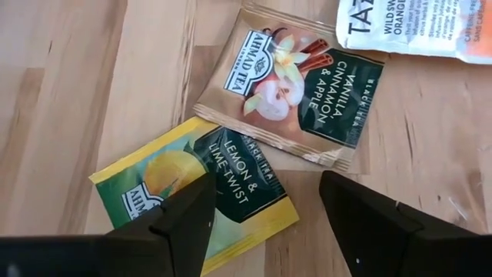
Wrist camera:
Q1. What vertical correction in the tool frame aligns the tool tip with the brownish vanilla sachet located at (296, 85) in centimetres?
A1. up 4.0

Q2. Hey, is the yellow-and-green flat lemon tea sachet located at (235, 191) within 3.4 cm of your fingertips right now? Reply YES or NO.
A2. YES

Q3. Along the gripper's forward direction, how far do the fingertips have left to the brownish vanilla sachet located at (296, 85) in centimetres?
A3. 0.9

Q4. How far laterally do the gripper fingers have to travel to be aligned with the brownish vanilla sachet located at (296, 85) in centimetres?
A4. right 0.8

